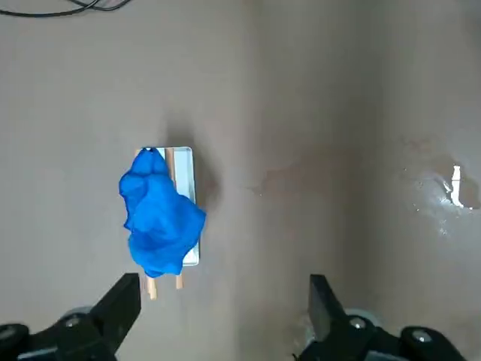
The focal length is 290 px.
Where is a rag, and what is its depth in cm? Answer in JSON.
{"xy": [158, 214], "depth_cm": 42.5}
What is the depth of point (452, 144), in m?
0.603
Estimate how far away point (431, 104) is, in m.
0.589
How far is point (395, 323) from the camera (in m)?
0.651
